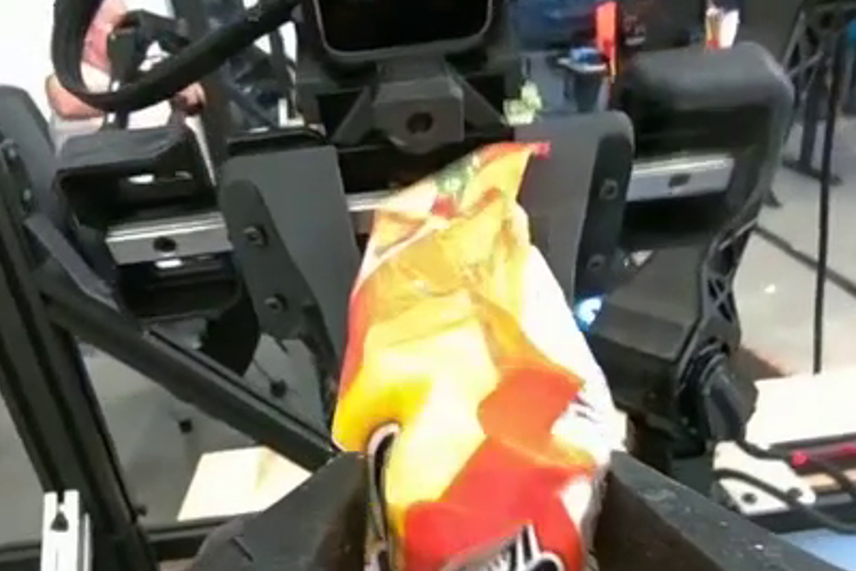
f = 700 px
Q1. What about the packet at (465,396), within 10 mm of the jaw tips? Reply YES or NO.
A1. NO

